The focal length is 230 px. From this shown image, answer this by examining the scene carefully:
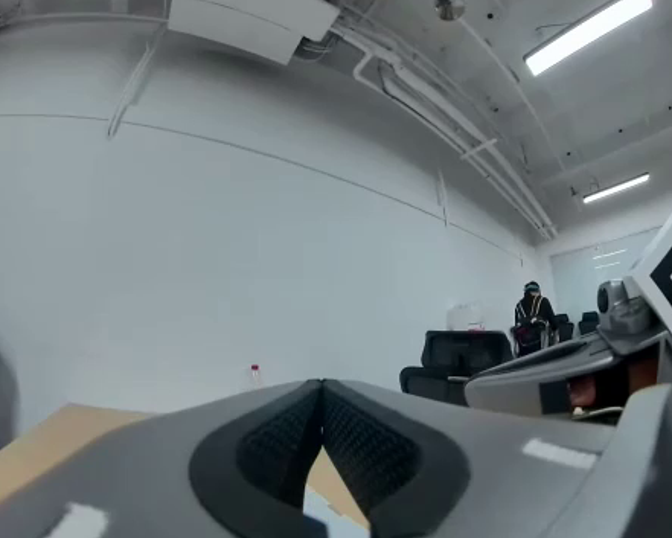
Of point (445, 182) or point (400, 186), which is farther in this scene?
point (445, 182)

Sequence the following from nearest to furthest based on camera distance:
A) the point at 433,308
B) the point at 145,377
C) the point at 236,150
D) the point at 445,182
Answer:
the point at 145,377, the point at 236,150, the point at 433,308, the point at 445,182

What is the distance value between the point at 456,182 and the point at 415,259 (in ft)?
5.182

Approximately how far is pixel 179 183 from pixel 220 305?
2.133 feet

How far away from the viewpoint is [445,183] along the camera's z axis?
245.2cm

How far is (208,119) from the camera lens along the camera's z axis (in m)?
1.111

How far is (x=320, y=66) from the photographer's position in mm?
1766

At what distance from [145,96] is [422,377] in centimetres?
208.3

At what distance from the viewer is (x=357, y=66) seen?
1.306m

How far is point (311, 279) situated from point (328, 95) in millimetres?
1643

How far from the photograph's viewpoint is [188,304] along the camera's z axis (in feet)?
2.965

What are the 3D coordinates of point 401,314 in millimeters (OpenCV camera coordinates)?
(468, 326, 1597)

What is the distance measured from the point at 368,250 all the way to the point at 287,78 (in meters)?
1.542

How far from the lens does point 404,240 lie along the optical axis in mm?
1786

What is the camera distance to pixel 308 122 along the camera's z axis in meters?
1.523

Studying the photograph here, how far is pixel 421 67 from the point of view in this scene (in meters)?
1.571

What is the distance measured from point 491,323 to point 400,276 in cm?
166.5

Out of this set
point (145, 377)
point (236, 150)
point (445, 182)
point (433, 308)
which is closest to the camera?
point (145, 377)

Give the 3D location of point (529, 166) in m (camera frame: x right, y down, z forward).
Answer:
(3.356, -1.758, 3.148)

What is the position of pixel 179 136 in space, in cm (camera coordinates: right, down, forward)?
(-85.4, -73.5, 100.4)

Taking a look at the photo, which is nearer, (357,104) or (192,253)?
(192,253)

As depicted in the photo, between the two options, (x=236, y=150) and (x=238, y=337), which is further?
(x=236, y=150)

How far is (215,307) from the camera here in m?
0.969
